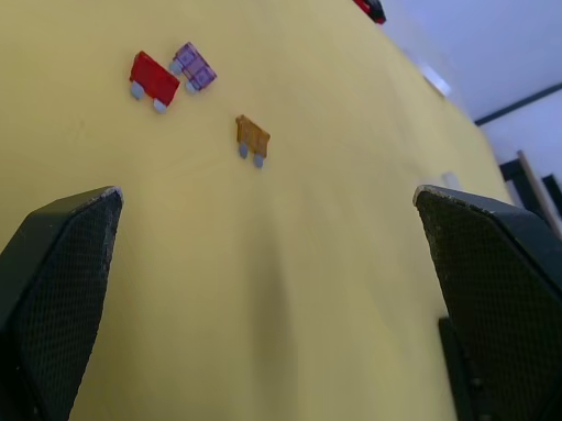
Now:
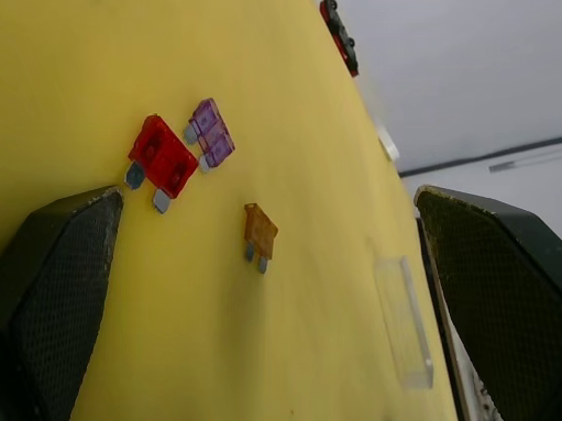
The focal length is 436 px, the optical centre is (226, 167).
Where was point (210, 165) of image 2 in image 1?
[196, 88]
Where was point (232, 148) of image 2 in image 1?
[214, 76]
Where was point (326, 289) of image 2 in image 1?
[346, 194]
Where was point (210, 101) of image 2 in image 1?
[188, 44]
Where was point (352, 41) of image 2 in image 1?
out of view
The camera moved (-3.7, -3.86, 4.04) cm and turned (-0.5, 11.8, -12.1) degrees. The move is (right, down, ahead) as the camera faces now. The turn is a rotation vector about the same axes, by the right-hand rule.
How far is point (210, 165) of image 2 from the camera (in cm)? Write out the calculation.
Same point in image 1: (196, 88)
Lens distortion: small
Corrected for the turn = (196, 88) rotated by (0.5, -11.8, 12.1) degrees = (122, 67)
Shift in y = 67 - 165 = -98 px
Pixels from centre = 67 - 167 = -100 px
Depth = (focal length * move down - pixels from centre * move ahead) / shift = (436 * (-3.86) - (-100) * 4.04) / (-98) = (-1682.96 - (-404)) / (-98) = -1278.96 / (-98) = 13.1 cm
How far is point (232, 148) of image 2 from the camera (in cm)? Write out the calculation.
Same point in image 1: (214, 76)
Lens distortion: small
Corrected for the turn = (214, 76) rotated by (0.5, -11.8, 12.1) degrees = (143, 60)
Shift in x = 143 - 232 = -89 px
Pixels from centre = 143 - 226 = -83 px
Depth = (focal length * move right - pixels from centre * move ahead) / shift = (436 * (-3.7) - (-83) * 4.04) / (-89) = (-1613.2 - (-335.32)) / (-89) = -1277.88 / (-89) = 14.4 cm
